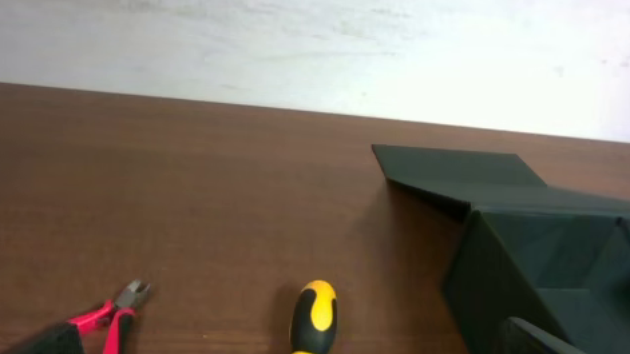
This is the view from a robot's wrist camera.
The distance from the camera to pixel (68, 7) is 20.9 in.
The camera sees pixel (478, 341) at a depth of 11.9 in.
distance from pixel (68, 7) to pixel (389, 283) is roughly 20.0 in
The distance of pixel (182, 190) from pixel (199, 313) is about 6.1 in.
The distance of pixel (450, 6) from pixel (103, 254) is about 19.6 in.
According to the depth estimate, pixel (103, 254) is 13.1 in from the camera.
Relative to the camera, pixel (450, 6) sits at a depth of 22.3 in.
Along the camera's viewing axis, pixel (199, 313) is 11.8 in out.
